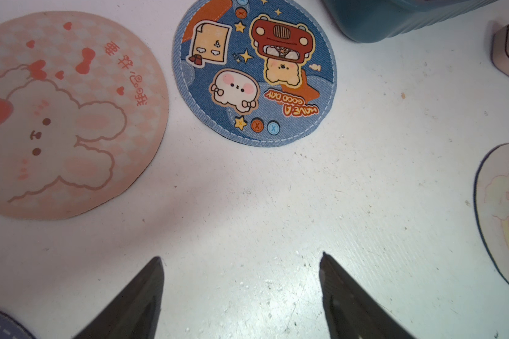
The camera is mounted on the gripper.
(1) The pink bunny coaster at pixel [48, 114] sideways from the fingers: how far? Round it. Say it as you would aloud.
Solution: Left by sixteen centimetres
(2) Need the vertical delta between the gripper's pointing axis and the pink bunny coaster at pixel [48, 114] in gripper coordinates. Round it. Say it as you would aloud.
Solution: Up by three centimetres
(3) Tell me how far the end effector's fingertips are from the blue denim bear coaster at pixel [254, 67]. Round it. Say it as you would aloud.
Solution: Nineteen centimetres
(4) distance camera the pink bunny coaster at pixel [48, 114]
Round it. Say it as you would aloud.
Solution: Eighteen centimetres
